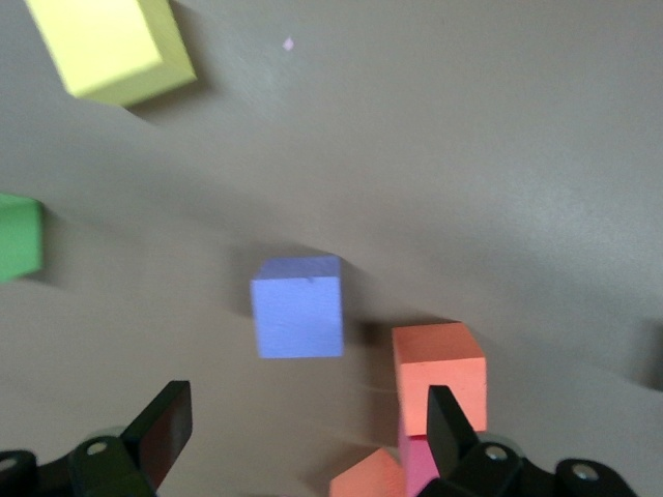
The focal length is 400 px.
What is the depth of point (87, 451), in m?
0.103
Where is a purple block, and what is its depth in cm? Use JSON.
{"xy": [298, 307], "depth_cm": 27.8}
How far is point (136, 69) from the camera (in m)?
0.246
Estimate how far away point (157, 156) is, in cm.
31.5
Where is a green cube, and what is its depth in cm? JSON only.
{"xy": [16, 238], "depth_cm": 31.1}
